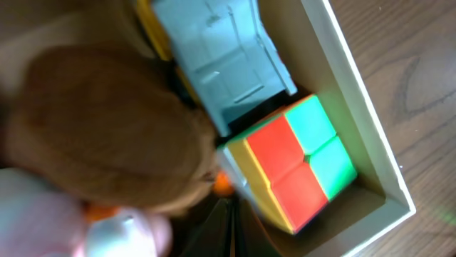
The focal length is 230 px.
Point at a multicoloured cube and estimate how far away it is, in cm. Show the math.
Position in the image: (292, 170)
Opposite edges: (245, 195), (341, 143)
Apparent size = √((341 − 245)² + (195 − 143)²) = 109 px
True size ≈ 5.4 cm
Distance = focal length × true size / apparent size = 230 × 5.4 / 109 = 11.4 cm
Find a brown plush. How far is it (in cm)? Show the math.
Position in the image: (105, 132)
Opposite edges: (18, 96), (214, 160)
Apparent size = √((214 − 18)² + (160 − 96)²) = 206 px
True size ≈ 9.1 cm
Distance = focal length × true size / apparent size = 230 × 9.1 / 206 = 10.2 cm
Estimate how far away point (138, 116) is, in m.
0.11
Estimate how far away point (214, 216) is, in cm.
7.6
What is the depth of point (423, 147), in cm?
21.5
